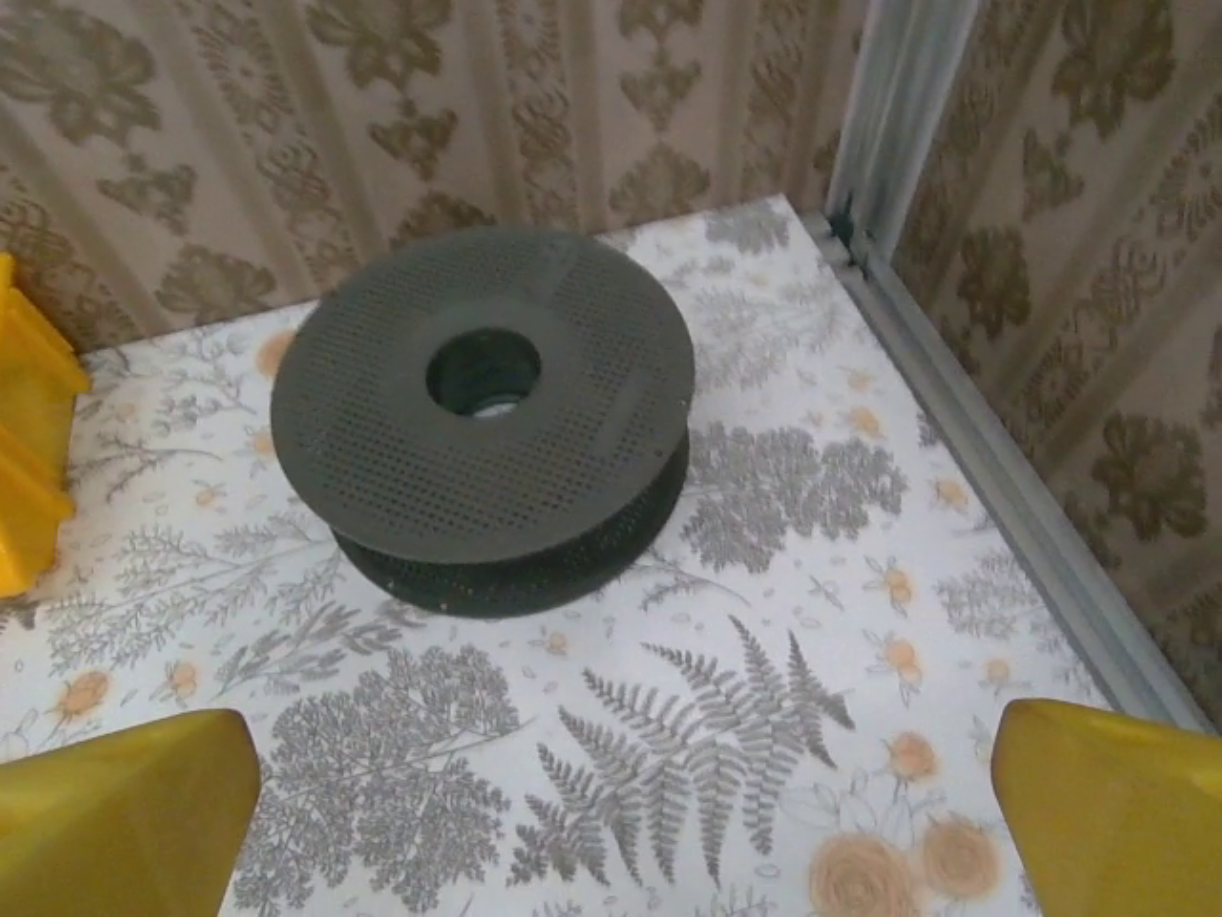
What's the perforated flange seen at 482,400's width?
a. 133 mm
b. 192 mm
c. 92 mm
b. 192 mm
please estimate depth for the yellow bin seen at 44,377
a. 411 mm
b. 795 mm
a. 411 mm
What depth would a depth sensor at the camera report for the perforated flange seen at 482,400?
a. 396 mm
b. 201 mm
a. 396 mm
